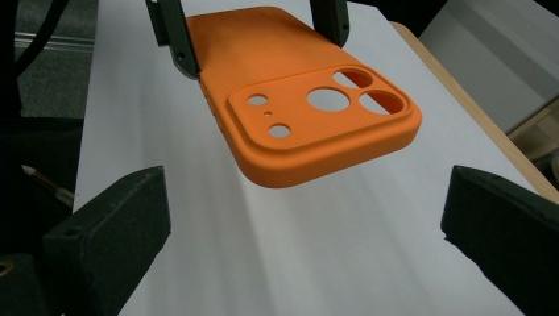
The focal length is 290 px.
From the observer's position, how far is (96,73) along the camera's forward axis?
26.7 centimetres

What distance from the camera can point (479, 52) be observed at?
1.36 metres

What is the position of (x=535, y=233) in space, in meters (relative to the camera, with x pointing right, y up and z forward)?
(0.058, -0.017, 0.064)

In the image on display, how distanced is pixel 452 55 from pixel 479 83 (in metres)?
0.20

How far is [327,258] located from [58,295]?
19.2 centimetres

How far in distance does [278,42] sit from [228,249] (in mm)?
142

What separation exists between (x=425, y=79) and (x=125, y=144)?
45.2 cm

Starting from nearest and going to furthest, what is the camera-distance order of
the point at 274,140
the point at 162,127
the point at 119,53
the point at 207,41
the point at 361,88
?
1. the point at 274,140
2. the point at 361,88
3. the point at 207,41
4. the point at 162,127
5. the point at 119,53

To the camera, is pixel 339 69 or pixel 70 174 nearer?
pixel 339 69

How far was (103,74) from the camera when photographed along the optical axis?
10.56 inches

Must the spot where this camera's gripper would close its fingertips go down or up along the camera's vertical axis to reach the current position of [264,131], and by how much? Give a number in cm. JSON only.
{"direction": "up", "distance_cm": 1.8}

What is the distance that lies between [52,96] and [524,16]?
190.5 cm

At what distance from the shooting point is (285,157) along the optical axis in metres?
0.09

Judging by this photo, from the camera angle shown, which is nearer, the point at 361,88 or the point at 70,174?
the point at 361,88

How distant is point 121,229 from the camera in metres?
0.07

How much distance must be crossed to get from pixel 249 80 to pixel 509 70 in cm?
157.7

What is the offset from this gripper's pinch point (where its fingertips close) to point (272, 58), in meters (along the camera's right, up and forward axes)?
(-0.012, 0.057, 0.027)

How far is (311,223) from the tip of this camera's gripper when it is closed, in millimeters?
135

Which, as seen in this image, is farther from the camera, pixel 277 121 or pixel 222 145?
pixel 222 145

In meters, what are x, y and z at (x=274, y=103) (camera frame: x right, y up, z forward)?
(-0.001, 0.021, 0.109)

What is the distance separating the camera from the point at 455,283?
0.24 m

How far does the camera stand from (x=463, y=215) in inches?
3.34

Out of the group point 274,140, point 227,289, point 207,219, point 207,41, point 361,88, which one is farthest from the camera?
point 207,219

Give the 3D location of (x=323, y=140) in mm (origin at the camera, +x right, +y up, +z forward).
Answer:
(15, 6, 95)

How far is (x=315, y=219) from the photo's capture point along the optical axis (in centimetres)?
24.1

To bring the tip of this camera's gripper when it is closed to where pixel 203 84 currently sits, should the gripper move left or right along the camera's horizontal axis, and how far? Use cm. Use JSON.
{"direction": "left", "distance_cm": 4.2}

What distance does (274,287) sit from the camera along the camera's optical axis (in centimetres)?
19.7
